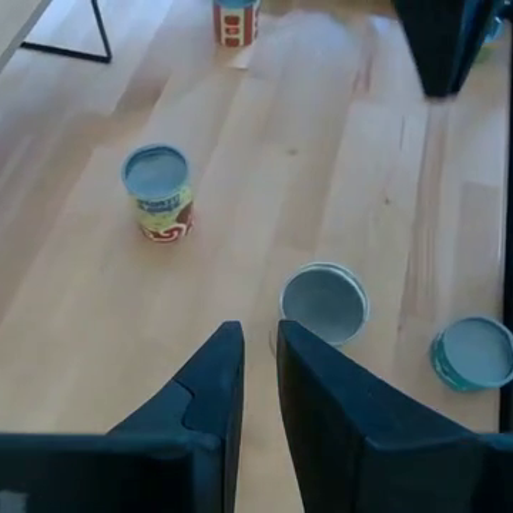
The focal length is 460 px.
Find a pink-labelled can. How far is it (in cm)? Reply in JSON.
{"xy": [234, 37], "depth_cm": 61.9}
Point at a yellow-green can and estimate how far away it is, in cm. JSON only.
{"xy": [156, 168], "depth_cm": 44.3}
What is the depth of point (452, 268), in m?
0.471
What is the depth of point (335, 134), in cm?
55.5
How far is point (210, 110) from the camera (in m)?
0.580
